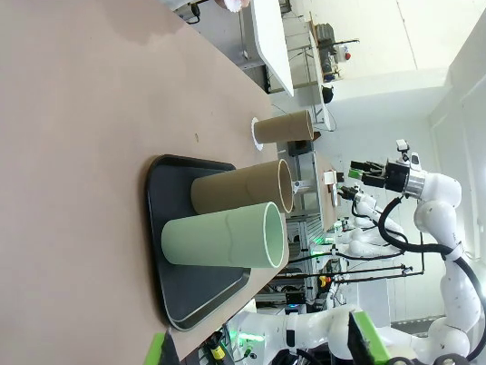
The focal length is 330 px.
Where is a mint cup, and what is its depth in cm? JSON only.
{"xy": [243, 237], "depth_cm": 38.6}
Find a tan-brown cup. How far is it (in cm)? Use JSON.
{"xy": [266, 182], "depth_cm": 47.9}
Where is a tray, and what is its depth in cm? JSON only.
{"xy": [191, 291], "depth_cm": 52.1}
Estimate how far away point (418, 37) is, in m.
3.901
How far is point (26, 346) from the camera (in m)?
0.212
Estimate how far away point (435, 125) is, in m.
4.481
